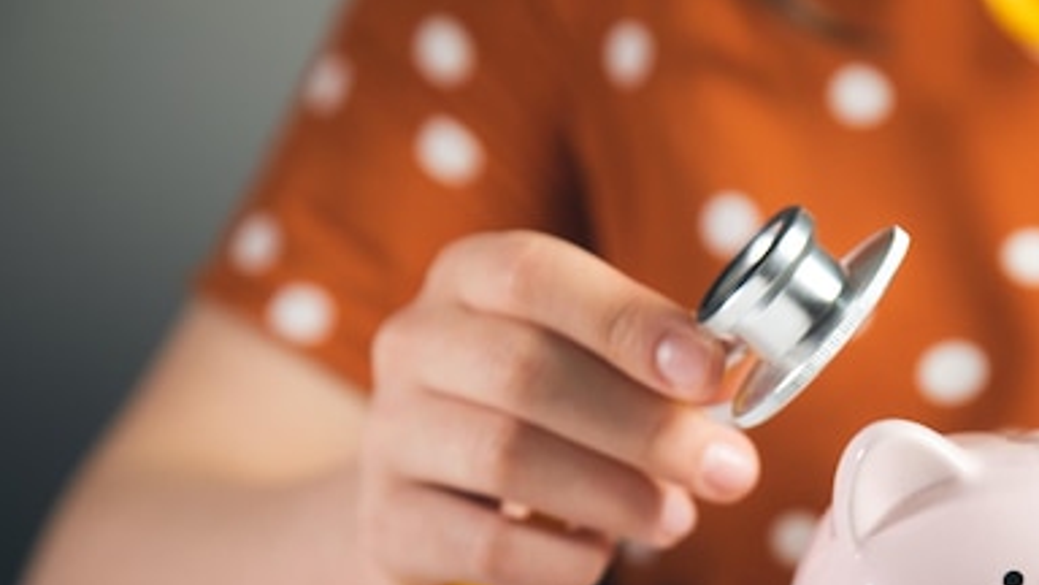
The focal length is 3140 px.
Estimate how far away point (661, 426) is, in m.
0.66
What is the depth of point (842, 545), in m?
0.59
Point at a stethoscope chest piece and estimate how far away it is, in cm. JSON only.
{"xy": [794, 307], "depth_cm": 57.7}
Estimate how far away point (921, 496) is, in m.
0.59
